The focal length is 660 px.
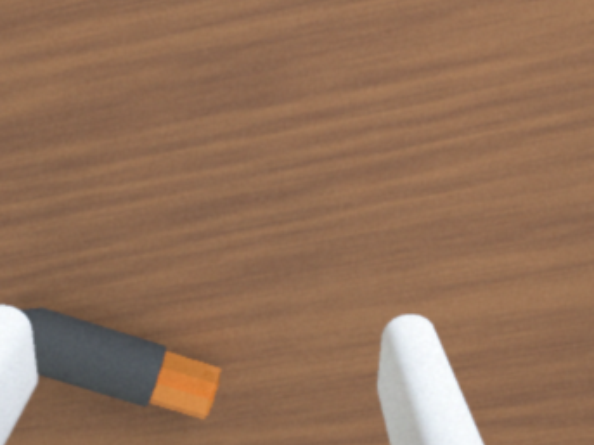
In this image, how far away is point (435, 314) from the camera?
0.17m

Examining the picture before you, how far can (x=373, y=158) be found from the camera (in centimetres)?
15.2

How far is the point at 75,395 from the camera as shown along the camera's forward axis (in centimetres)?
17.8

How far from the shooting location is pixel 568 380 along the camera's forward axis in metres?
0.18

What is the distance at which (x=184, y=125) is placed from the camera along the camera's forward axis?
14.7 centimetres

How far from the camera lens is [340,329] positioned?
0.561ft

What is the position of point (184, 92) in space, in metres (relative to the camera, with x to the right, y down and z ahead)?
(-0.025, -0.029, 0.144)

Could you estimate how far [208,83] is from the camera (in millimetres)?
144

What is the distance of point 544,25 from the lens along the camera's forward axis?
0.14 m
